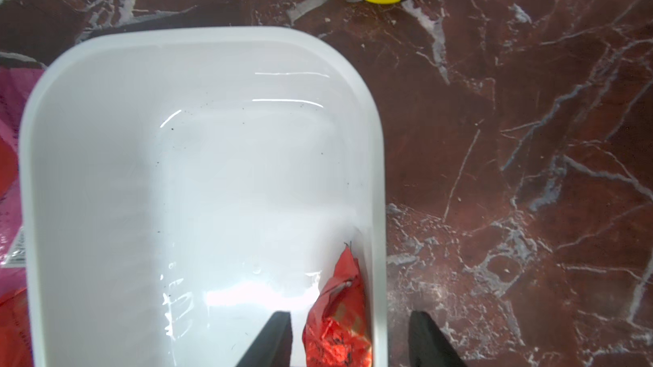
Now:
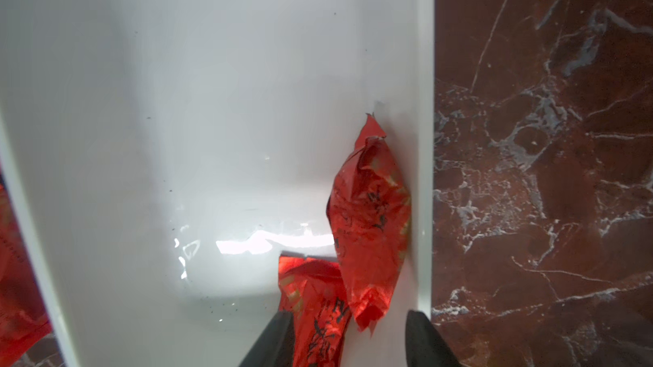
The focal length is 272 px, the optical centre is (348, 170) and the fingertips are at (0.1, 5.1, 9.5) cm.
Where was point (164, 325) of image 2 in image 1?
out of view
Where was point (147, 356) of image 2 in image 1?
out of view
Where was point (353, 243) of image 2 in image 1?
out of view
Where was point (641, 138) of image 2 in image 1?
[614, 272]
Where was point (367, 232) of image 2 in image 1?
out of view
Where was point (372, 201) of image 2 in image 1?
[338, 344]
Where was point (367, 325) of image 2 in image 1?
out of view
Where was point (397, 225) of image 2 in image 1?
out of view
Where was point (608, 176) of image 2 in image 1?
[585, 307]
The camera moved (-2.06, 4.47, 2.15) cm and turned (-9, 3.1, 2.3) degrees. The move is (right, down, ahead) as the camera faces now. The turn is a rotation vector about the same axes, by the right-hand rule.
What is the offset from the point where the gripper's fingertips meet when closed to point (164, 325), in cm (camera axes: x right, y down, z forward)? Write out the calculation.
Same point in image 1: out of view, so can't triangulate
Depth ≈ 16.9 cm
Right of the camera ≈ -11.5 cm
Down from the camera ≈ 9.0 cm
Offset = (right, down, depth) − fingertips = (-11.5, 9.0, 16.9) − (0.1, 5.1, 9.5) = (-11.6, 3.9, 7.4) cm
Between the fingers? no
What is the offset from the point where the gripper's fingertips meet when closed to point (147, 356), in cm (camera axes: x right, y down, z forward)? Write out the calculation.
Same point in image 1: out of view, so can't triangulate
Depth ≈ 15.0 cm
Right of the camera ≈ -11.1 cm
Down from the camera ≈ 9.6 cm
Offset = (right, down, depth) − fingertips = (-11.1, 9.6, 15.0) − (0.1, 5.1, 9.5) = (-11.2, 4.5, 5.5) cm
Between the fingers? no
